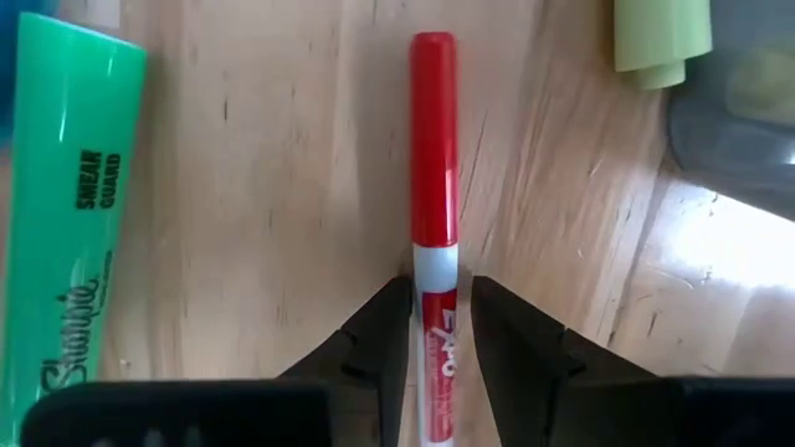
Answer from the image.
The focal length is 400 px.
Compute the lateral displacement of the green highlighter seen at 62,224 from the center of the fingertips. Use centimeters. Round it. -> Close to 7 cm to the left.
